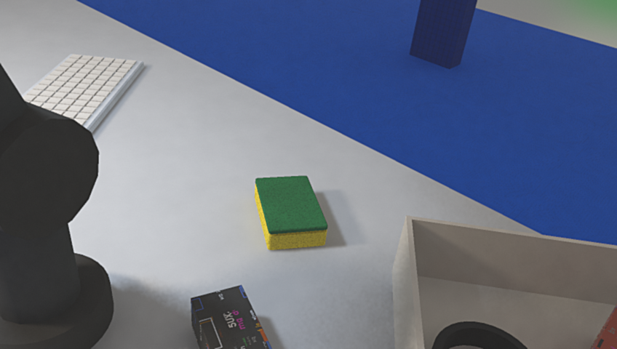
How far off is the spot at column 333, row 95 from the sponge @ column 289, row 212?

234.2 centimetres

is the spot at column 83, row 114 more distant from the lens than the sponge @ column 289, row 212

Yep

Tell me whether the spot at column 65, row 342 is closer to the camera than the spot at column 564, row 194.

Yep

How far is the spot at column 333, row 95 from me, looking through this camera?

285.0 centimetres

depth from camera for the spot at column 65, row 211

36.3 centimetres

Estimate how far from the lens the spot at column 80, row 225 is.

55.6 centimetres

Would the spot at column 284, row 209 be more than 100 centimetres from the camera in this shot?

Nope

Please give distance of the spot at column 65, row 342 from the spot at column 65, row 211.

11.2 centimetres

